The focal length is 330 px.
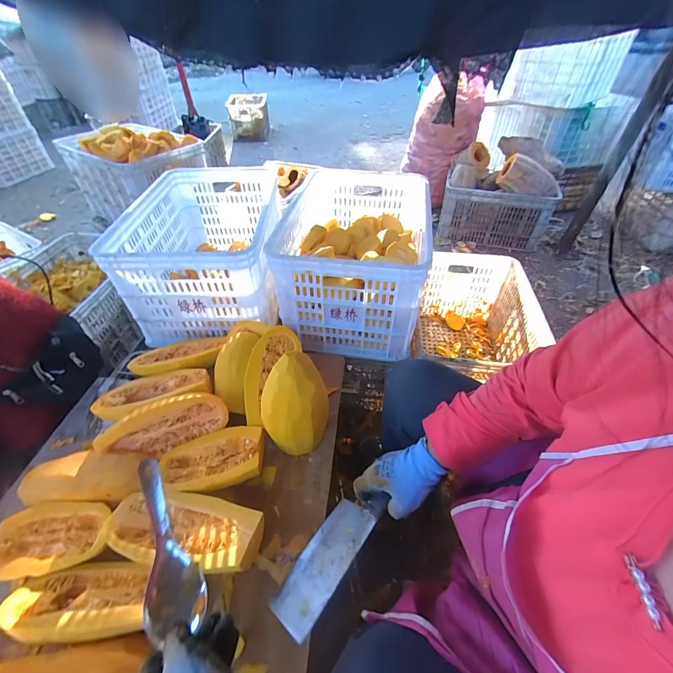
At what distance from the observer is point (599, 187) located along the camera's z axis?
1.641 metres

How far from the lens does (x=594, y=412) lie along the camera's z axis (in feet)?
0.855

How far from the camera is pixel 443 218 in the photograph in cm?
177.6

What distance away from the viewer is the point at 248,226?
3.839 ft

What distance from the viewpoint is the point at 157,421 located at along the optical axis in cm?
63.2

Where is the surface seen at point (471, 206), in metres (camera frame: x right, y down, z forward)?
(0.708, -0.683, 1.719)

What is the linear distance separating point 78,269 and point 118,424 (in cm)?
92.0

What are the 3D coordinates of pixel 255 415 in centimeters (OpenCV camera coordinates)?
(-16.3, 15.8, 65.7)

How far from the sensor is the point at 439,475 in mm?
474

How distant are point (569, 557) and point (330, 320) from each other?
0.614m

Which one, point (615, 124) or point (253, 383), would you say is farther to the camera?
point (615, 124)

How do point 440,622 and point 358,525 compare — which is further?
point 358,525

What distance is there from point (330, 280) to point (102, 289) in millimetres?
819

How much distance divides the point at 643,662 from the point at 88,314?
129.3cm

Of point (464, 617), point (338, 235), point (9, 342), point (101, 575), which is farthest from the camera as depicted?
point (338, 235)

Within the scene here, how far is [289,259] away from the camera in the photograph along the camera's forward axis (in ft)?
2.232

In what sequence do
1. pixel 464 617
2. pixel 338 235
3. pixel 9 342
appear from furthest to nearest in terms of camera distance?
pixel 338 235 → pixel 9 342 → pixel 464 617

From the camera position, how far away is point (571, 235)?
1.705 meters

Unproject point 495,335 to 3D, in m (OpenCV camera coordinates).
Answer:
(0.597, -0.003, 1.226)

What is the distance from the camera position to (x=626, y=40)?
1.595m

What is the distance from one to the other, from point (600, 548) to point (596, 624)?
0.046 metres

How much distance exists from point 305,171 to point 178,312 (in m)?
1.282
